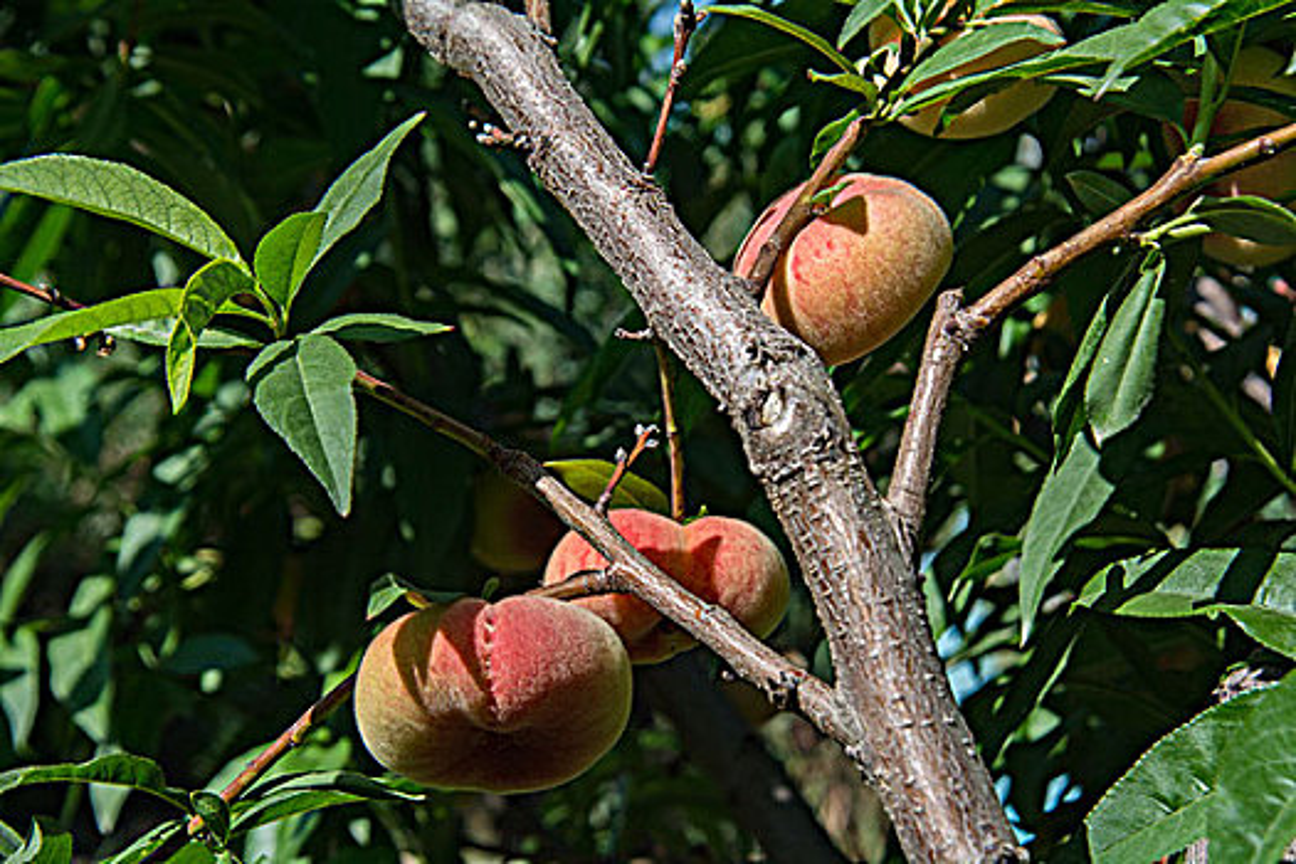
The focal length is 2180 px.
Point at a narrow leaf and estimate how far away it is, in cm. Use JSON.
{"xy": [1060, 519], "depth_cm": 58.2}
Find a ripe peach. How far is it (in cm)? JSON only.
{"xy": [492, 694], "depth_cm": 53.0}
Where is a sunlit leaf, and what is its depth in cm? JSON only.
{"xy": [312, 408], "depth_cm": 47.8}
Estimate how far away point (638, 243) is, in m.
0.503
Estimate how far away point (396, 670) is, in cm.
53.0
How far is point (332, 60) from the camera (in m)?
0.787
